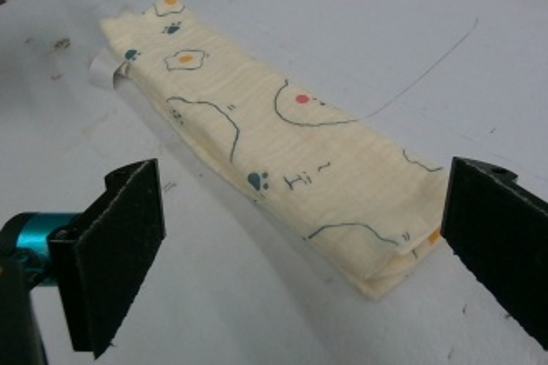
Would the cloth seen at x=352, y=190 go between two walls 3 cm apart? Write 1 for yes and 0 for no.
0
